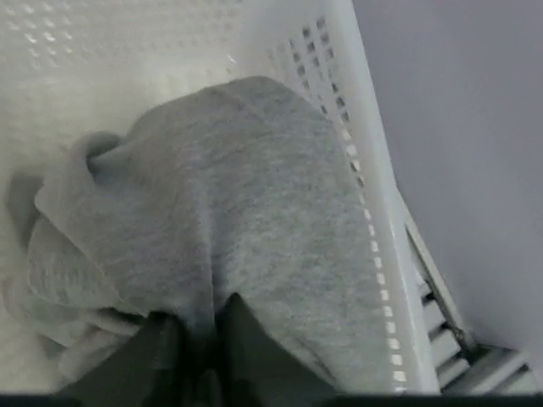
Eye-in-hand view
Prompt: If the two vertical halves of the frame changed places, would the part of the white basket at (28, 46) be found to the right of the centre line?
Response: yes

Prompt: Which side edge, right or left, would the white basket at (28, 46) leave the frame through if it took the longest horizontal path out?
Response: right

